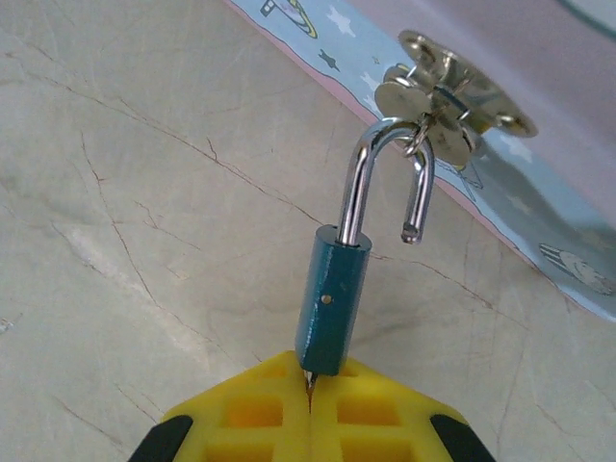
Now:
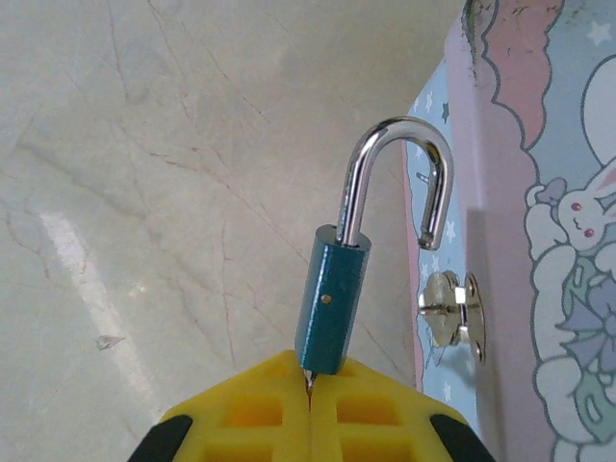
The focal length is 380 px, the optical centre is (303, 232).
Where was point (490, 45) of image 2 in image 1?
out of view
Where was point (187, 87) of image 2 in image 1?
out of view
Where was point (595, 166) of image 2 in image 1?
out of view
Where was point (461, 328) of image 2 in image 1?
moved
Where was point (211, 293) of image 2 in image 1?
[97, 227]
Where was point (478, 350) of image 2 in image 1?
moved
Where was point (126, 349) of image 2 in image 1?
[29, 323]
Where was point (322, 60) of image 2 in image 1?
out of view
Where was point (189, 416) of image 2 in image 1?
on the gripper
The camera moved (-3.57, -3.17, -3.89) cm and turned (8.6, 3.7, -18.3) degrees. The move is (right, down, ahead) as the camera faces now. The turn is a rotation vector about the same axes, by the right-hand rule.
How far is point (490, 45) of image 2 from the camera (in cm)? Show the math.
In image 1: out of view, so can't triangulate
Depth ≈ 9.0 cm
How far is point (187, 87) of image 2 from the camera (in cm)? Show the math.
In image 1: out of view, so can't triangulate
Depth ≈ 16.7 cm
